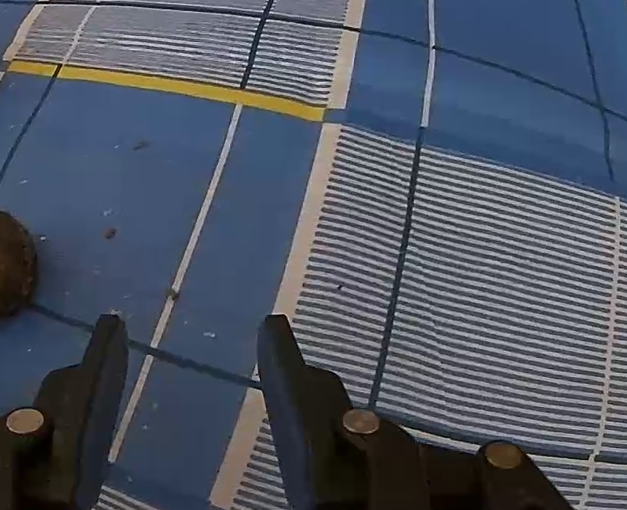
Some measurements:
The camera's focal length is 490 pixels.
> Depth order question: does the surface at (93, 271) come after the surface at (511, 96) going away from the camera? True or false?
False.
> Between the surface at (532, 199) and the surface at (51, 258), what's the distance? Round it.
The distance of the surface at (532, 199) from the surface at (51, 258) is about 19 cm.
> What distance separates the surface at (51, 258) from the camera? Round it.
Looking through the camera, the surface at (51, 258) is about 17 cm away.
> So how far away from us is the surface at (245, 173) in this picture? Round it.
The range from the camera to the surface at (245, 173) is 18 cm.
